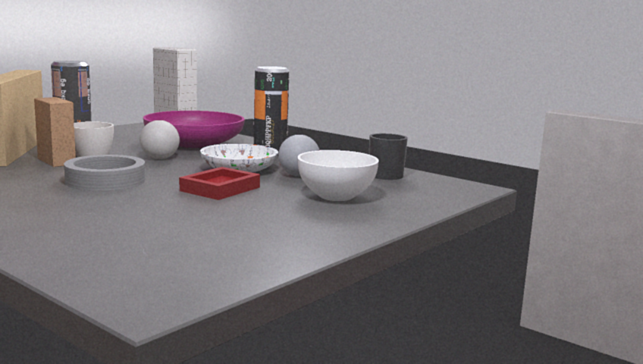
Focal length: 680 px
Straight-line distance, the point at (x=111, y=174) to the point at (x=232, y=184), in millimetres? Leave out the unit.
146

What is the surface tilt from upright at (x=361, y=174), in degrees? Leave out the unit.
7

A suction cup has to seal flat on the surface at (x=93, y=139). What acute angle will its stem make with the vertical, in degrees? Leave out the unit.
82

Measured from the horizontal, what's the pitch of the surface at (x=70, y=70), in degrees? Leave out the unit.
90

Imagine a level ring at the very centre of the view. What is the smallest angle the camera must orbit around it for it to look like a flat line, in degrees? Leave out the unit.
14

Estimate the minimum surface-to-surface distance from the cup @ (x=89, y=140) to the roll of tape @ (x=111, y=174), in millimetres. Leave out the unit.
66

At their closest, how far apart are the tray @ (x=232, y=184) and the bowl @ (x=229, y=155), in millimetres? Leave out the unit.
8

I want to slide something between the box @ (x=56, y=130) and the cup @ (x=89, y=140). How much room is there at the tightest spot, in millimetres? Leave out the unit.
6

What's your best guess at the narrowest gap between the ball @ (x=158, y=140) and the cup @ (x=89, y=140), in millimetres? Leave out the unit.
38

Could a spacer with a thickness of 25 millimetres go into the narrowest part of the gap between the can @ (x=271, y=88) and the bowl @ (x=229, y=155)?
yep

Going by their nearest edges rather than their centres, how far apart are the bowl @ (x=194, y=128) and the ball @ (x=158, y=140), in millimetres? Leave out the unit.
14

